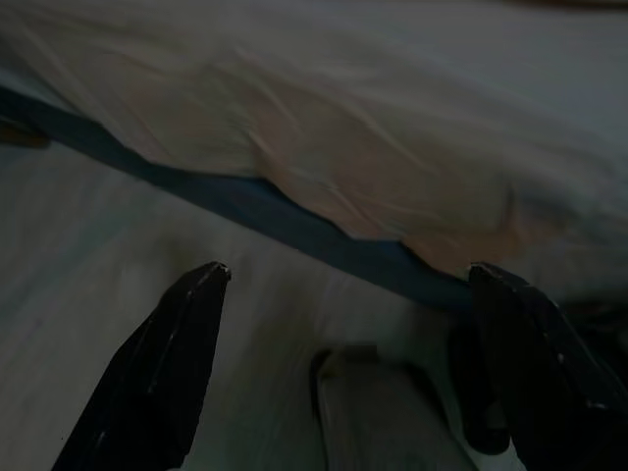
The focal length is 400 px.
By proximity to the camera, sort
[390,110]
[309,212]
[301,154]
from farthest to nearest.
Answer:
[309,212]
[301,154]
[390,110]

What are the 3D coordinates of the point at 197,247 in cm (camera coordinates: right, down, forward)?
(-18.1, 1.9, 60.6)

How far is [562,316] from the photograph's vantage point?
7.9 cm

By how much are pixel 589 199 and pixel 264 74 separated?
0.713 feet

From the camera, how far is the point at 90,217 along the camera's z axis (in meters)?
0.61

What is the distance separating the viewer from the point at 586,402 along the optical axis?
6.4cm

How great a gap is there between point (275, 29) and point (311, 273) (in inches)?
17.57

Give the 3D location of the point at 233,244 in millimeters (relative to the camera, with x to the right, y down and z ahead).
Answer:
(-127, 15, 605)

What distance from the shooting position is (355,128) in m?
0.27

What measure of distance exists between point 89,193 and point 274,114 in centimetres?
45.9

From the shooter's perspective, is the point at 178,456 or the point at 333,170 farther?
the point at 333,170

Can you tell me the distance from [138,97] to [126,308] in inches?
13.79

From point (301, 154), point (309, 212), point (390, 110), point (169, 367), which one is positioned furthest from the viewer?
point (309, 212)

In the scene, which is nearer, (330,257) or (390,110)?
(390,110)

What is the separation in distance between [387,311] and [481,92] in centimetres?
46.9

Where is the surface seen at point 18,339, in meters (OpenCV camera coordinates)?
(-0.428, 0.149, 0.569)

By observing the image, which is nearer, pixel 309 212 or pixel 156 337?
pixel 156 337

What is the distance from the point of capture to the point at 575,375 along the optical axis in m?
0.07

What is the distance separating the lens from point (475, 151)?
24.6cm

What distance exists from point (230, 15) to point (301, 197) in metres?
0.22

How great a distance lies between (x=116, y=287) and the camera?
23.27 inches

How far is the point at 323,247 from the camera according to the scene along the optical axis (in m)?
0.59

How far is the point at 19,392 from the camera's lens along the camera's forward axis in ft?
1.88
